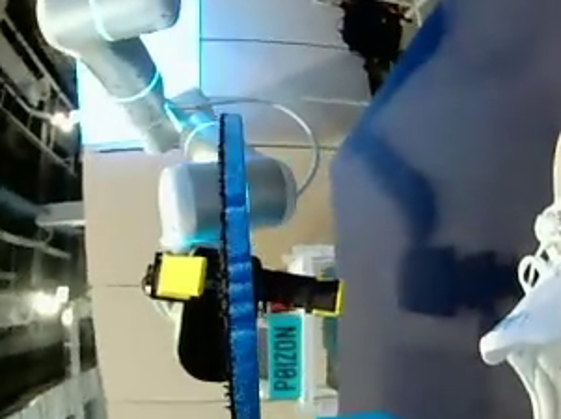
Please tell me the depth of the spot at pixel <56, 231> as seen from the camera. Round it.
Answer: Approximately 6.2 metres
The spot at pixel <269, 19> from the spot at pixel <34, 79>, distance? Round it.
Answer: Approximately 5.2 metres
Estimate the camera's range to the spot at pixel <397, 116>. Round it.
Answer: Approximately 0.7 metres
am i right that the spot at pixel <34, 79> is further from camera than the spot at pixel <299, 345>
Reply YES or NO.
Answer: YES
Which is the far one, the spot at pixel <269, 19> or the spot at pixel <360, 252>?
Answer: The spot at pixel <269, 19>
